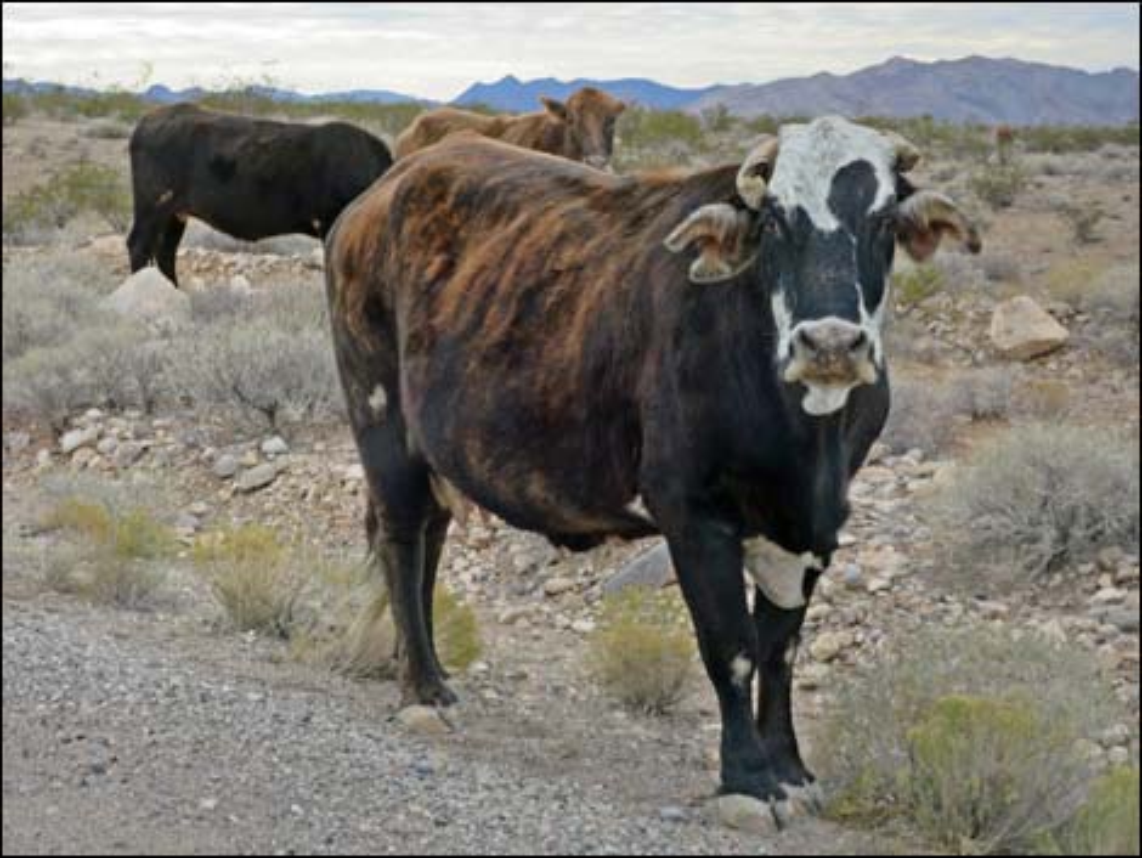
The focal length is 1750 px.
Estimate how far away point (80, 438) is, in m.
12.355
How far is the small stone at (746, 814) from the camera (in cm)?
597.3
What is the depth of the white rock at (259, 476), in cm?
1250.0
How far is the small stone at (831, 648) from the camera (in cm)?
925.8
